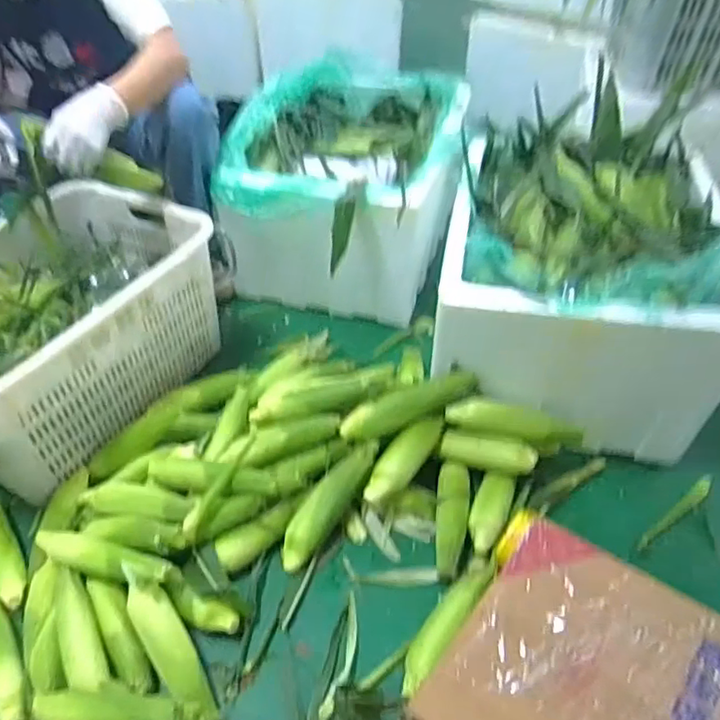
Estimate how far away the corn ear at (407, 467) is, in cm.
95.3
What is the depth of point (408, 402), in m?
0.940
